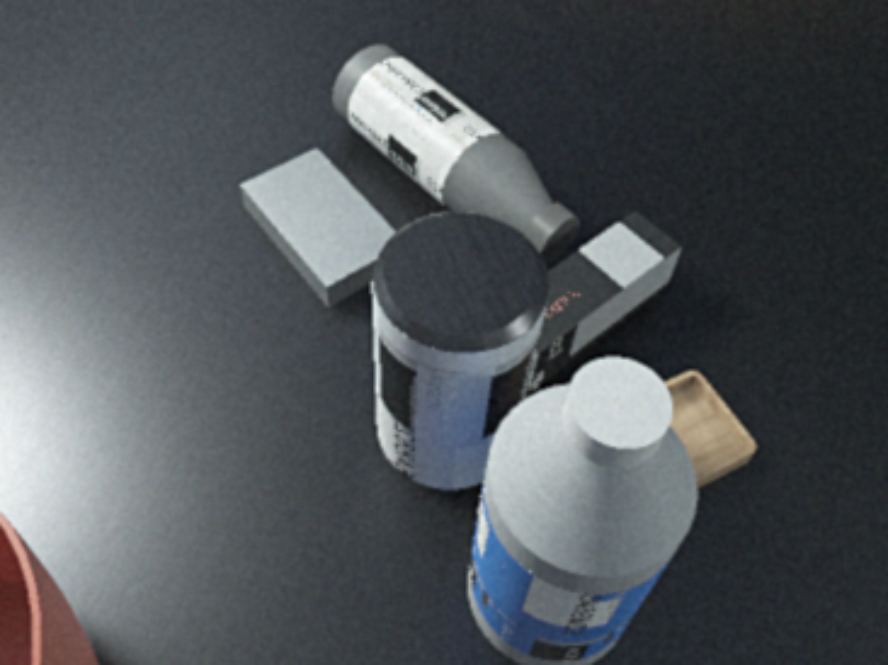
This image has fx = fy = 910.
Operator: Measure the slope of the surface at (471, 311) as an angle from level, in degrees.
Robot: 0 deg
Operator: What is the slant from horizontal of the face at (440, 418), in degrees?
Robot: 90 deg
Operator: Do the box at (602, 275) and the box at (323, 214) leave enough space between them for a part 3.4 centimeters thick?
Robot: yes
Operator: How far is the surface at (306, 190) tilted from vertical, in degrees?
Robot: 90 deg
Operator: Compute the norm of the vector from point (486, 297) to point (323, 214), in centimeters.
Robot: 18.1 centimeters
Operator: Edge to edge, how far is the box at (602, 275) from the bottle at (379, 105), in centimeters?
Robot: 1.6 centimeters
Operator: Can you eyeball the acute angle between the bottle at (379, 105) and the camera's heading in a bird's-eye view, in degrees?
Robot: 45 deg
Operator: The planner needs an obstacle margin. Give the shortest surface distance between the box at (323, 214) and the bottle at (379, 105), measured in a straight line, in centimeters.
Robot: 2.8 centimeters
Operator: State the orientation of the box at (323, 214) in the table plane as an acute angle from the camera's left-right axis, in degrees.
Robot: 53 deg
